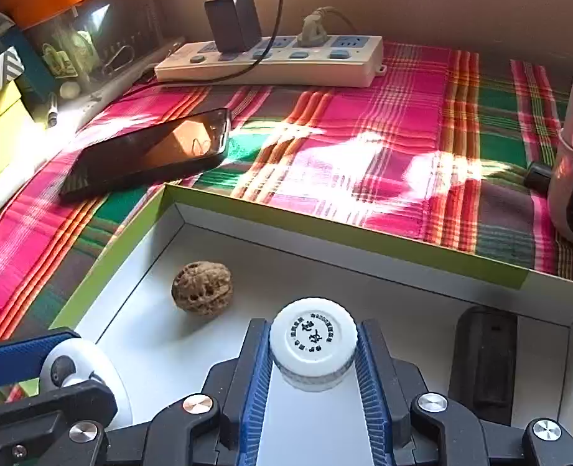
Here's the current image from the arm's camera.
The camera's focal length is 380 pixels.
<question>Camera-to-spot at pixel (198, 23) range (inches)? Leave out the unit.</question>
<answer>20.9</answer>
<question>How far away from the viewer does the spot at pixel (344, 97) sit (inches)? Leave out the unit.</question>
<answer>12.6</answer>
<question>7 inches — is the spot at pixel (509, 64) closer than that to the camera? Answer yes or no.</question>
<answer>no</answer>
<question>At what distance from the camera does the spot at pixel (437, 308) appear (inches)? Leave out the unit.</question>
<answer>6.8</answer>
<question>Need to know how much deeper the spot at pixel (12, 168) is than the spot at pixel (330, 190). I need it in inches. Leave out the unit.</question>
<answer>6.0</answer>
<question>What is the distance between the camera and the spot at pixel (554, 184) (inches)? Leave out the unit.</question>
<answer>6.7</answer>
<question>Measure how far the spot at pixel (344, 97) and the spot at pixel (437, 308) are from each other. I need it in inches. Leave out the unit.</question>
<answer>8.5</answer>
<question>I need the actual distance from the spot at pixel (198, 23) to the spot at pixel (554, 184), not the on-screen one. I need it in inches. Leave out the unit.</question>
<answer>21.7</answer>
